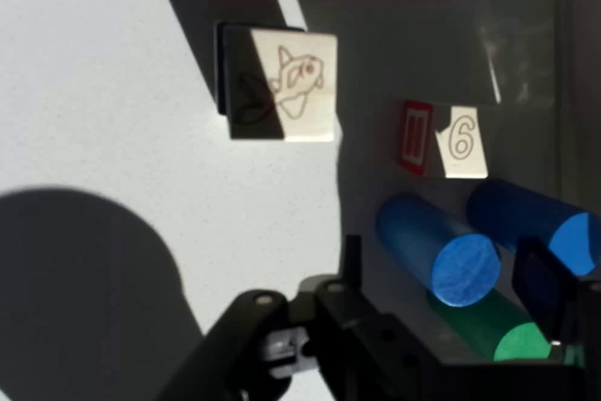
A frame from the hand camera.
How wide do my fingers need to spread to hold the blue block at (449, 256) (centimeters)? 2.7cm.
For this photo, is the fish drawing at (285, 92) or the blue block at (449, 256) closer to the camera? The fish drawing.
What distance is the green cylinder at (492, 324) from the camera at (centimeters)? 18.7cm.
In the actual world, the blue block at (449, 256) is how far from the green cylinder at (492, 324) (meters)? 0.048m.
